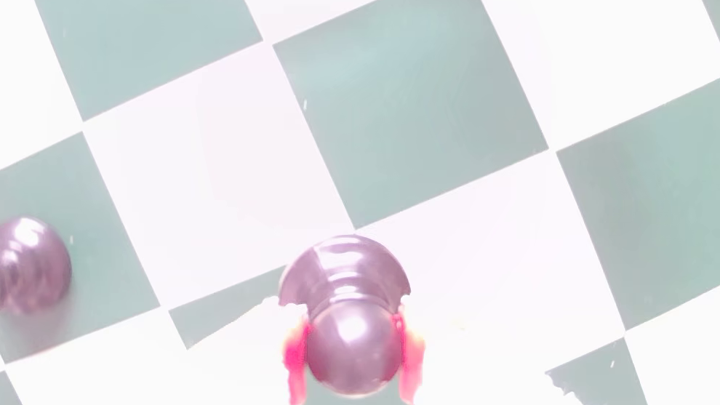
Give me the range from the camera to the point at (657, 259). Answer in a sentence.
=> The point at (657, 259) appears at a camera distance of 15.4 centimeters.
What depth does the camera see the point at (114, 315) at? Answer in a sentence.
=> The camera is separated from the point at (114, 315) by 16.0 centimeters.
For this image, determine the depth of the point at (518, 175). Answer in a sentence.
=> The distance between the lens and the point at (518, 175) is 15.3 centimeters.
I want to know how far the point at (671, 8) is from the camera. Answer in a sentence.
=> The estimated depth of the point at (671, 8) from the camera is 14.9 centimeters.
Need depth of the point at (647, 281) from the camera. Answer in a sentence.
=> In this image, the depth of the point at (647, 281) is roughly 15.4 centimeters.
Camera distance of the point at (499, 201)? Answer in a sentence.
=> From the viewpoint of this photo, the point at (499, 201) is 15.4 centimeters away.
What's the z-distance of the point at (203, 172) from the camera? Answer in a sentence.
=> The distance from the camera to the point at (203, 172) comes out to 15.6 centimeters.
